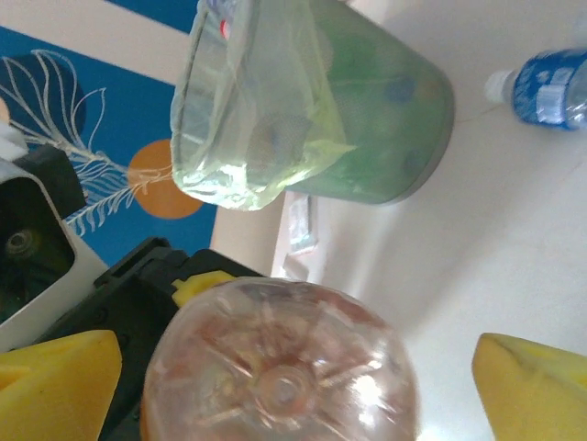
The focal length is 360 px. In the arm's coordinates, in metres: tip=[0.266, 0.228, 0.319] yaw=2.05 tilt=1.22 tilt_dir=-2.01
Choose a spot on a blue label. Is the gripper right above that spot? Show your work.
Blue label: at (541, 89)
Where the gripper would land: right of the image
Error right in the image: about -0.010 m
Error up in the image: about 0.206 m
Image right, in the arm's axes = (cos(yaw), sin(yaw)) = (cos(2.05), sin(2.05)) = (-0.461, 0.887)
Image up, in the arm's axes = (-sin(yaw), cos(yaw)) = (-0.887, -0.461)
Move = error right * image right + error up * image up = -0.010 * (-0.461, 0.887) + 0.206 * (-0.887, -0.461) = (-0.178, -0.104) m
New position = tip + move = (0.266, 0.228) + (-0.178, -0.104) = (0.088, 0.124) m
Distance to move = sqrt((-0.178)^2 + (-0.104)^2) = 0.206 m
Lined up (within 0.02 m)? 0.206 >= 0.02, so no
